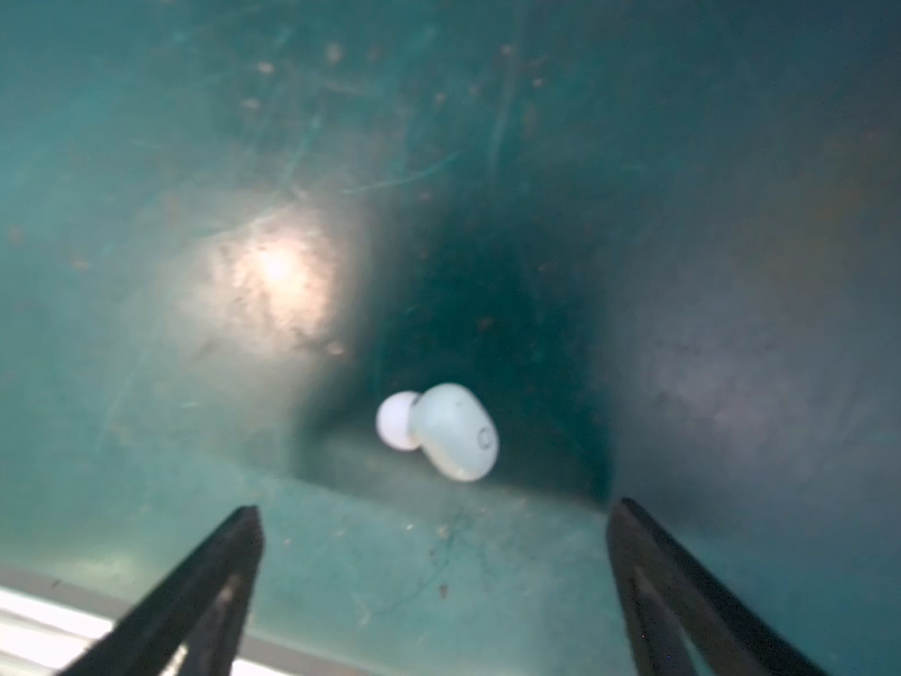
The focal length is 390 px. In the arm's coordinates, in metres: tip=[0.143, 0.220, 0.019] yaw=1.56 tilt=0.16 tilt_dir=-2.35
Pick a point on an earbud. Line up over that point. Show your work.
Earbud: at (440, 420)
Going straight down, the gripper lands at: (443, 493)
Offset right in the image ≈ 0.000 m
Offset up in the image ≈ 0.026 m
Image right, in the arm's axes = (cos(yaw), sin(yaw)) = (cos(1.56), sin(1.56)) = (0.011, 1.000)
Image up, in the arm's axes = (-sin(yaw), cos(yaw)) = (-1.000, 0.011)
Move = offset right × image right + offset up × image up = 0.000 × (0.011, 1.000) + 0.026 × (-1.000, 0.011) = (-0.026, 0.000) m
New position = tip + move = (0.143, 0.220) + (-0.026, 0.000) = (0.117, 0.220) m
Length of the move = √((-0.026)² + 0.000²) = 0.026 m
Lined up already (within 0.02 m)? 0.026 ≥ 0.02, so no
